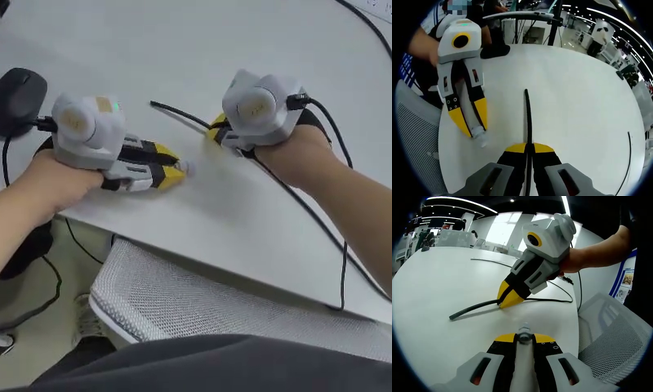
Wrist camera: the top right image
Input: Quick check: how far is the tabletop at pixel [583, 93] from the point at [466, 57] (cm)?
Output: 27.0 cm
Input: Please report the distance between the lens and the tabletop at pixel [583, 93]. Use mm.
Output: 189 mm
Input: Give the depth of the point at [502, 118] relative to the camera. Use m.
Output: 0.141 m
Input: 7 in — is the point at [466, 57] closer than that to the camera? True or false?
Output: True
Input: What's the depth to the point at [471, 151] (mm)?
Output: 105 mm
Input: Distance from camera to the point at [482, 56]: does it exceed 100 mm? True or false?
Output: True
